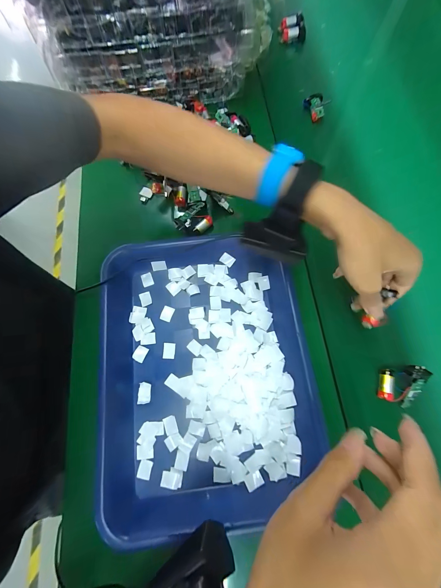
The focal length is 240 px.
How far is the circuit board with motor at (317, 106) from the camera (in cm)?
42.3
